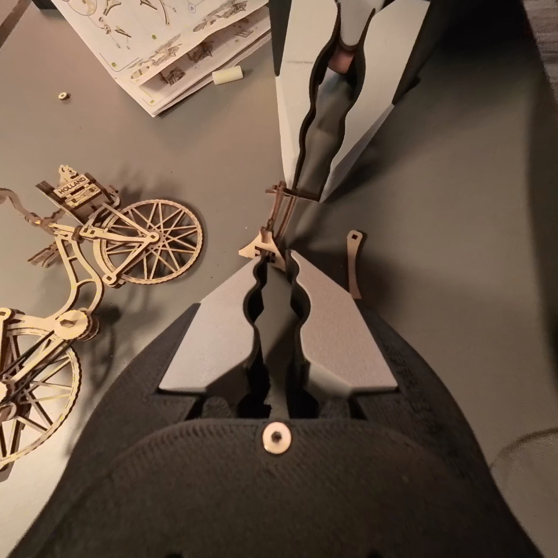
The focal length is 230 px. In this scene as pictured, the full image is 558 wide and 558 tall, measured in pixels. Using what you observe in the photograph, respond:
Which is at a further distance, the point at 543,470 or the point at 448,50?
the point at 448,50

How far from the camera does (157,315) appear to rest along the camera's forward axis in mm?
159

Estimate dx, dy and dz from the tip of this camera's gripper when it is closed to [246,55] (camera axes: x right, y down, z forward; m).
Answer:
(-0.033, -0.203, 0.077)

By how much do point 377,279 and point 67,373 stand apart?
0.21 metres

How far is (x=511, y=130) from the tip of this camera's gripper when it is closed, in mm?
186

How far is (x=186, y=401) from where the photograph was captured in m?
0.06

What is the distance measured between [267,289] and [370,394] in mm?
100

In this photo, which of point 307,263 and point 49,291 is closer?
point 307,263

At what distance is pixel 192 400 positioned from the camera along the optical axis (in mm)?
61

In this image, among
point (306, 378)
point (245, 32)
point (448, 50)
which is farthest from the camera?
point (245, 32)

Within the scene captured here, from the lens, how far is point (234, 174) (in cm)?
18.7

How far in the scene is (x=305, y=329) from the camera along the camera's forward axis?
0.08 meters

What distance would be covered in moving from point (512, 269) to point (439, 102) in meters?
0.14

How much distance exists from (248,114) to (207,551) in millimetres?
253

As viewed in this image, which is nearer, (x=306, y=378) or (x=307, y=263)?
(x=306, y=378)

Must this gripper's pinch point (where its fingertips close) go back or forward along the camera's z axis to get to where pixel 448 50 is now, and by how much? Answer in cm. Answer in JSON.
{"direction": "forward", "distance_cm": 4.4}

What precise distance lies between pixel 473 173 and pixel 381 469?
0.633 feet

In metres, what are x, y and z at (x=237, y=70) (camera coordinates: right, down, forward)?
(-0.038, -0.190, 0.214)

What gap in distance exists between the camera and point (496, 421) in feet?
0.38

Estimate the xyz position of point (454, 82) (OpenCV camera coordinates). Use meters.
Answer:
(0.139, -0.154, 0.184)

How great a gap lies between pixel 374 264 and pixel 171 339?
124 millimetres

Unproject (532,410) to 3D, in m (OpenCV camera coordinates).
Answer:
(0.124, 0.065, 0.115)

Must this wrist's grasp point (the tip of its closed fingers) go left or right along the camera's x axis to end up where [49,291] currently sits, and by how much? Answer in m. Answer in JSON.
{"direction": "left", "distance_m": 0.173}

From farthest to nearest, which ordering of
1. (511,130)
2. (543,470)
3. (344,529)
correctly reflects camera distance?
(511,130) → (543,470) → (344,529)

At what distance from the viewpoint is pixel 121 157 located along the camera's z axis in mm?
211

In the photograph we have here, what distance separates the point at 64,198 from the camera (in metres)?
0.15

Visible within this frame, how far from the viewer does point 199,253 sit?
0.542 feet
